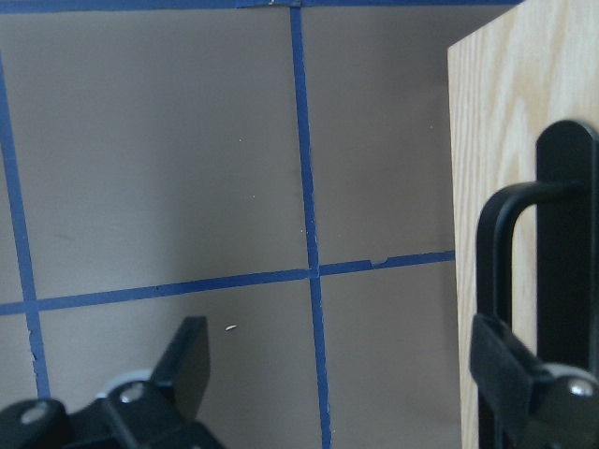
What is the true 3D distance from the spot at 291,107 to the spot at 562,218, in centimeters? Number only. 24.5
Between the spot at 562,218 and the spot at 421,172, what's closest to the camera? spot at 562,218
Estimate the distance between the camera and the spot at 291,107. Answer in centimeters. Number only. 38.3
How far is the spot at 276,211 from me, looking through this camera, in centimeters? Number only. 39.0
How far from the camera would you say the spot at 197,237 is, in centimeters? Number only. 38.0
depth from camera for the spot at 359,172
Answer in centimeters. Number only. 39.8
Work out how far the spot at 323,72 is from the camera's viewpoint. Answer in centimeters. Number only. 38.4
